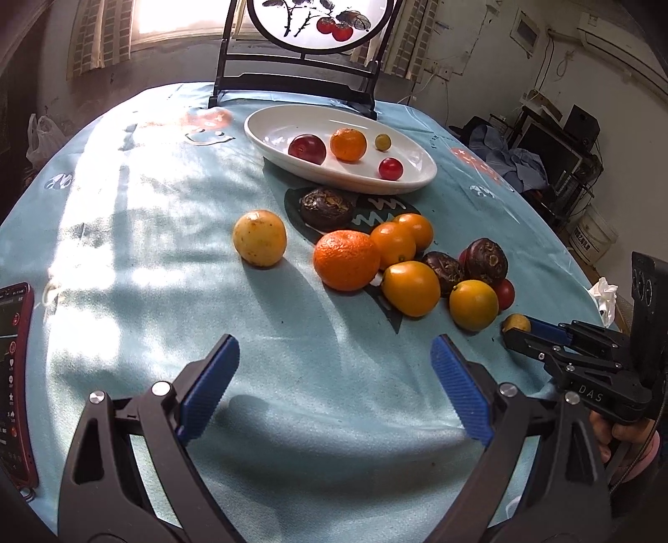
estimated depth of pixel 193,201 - 20 centimeters
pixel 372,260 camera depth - 17 centimeters
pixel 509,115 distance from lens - 117 centimeters
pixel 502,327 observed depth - 19 centimeters
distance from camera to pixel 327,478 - 9 centimeters
